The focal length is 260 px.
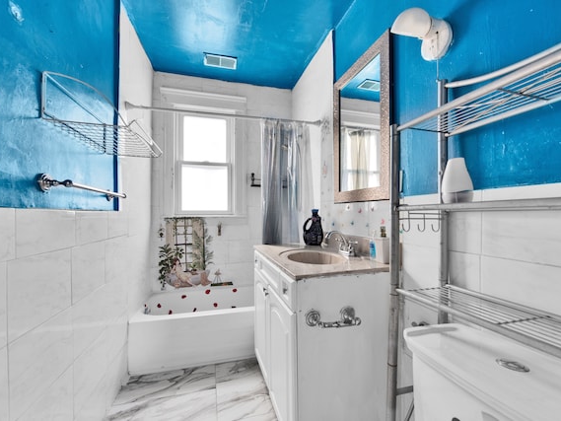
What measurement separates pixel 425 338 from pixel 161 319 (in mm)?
1711

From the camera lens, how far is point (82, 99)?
1248 mm

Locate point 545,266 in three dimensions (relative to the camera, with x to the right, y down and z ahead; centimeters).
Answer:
(71, 15, 68)

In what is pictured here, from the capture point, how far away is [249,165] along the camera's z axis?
2734 millimetres

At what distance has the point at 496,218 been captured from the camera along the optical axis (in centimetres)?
81

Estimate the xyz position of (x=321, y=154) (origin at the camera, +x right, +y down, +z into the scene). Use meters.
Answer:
(0.34, -0.45, 2.11)

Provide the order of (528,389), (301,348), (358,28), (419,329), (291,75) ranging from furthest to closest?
1. (291,75)
2. (358,28)
3. (301,348)
4. (419,329)
5. (528,389)

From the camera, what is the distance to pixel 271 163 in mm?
2245

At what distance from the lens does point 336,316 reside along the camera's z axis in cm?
111

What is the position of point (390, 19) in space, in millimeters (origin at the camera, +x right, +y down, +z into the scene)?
(571, -986, 1344)

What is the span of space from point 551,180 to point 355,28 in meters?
1.47

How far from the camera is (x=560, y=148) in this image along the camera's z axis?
673 mm

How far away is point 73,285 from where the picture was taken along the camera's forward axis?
1.15 metres

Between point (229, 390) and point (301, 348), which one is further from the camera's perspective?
point (229, 390)

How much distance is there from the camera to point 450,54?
3.28 ft

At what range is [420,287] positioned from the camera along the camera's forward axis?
1082 millimetres

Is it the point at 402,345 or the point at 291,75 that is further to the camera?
the point at 291,75

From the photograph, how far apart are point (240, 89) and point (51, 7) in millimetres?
1810

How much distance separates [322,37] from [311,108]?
0.53m

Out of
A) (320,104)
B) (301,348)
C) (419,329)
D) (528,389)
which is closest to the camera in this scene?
(528,389)

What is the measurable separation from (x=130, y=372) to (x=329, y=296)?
1.63 meters

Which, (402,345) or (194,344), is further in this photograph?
(194,344)

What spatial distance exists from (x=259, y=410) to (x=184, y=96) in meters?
2.60
